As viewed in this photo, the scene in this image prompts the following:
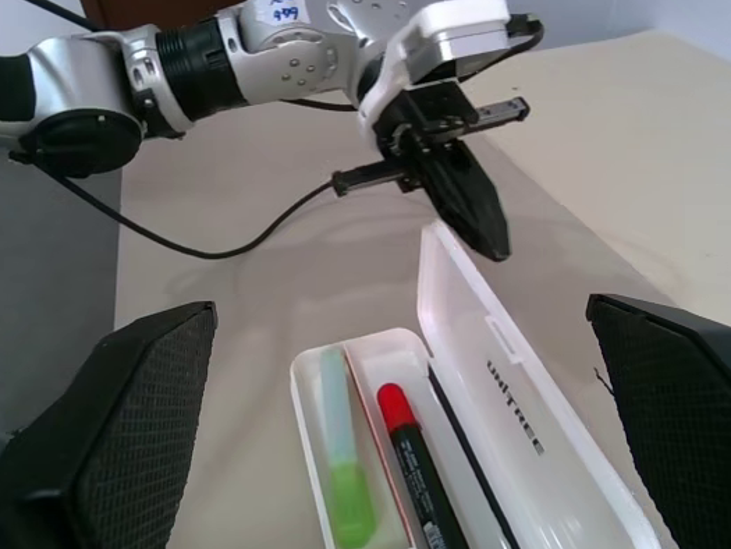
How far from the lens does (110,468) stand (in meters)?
0.06

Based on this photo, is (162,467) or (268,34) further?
(268,34)

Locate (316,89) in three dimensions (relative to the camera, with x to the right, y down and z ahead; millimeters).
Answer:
(-31, -116, 343)

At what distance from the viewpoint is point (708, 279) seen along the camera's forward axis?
413 millimetres

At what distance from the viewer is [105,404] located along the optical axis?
0.06m

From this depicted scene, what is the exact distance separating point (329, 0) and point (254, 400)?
0.804ft

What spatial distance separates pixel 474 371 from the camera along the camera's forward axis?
0.31m

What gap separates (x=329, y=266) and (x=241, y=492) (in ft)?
0.63

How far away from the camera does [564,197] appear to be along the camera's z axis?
503 millimetres

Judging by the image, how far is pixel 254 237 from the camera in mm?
467

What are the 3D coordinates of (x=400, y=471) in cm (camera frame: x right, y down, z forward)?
(1.9, 11.0, 30.8)

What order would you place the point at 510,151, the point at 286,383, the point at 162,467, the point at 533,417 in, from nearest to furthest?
1. the point at 162,467
2. the point at 533,417
3. the point at 286,383
4. the point at 510,151

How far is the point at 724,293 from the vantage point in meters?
0.40

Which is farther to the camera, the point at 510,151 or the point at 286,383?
the point at 510,151

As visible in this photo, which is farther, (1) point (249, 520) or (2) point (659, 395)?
(1) point (249, 520)

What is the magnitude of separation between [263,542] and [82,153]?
242mm

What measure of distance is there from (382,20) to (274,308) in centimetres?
20.8

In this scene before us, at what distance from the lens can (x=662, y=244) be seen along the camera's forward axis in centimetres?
44.7

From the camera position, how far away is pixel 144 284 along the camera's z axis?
1.401 feet

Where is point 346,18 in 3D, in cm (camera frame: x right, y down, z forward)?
(-1.1, -14.7, 31.5)

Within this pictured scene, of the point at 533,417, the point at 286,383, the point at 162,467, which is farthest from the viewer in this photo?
the point at 286,383

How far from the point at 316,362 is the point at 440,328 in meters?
0.08

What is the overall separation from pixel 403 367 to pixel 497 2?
221 millimetres
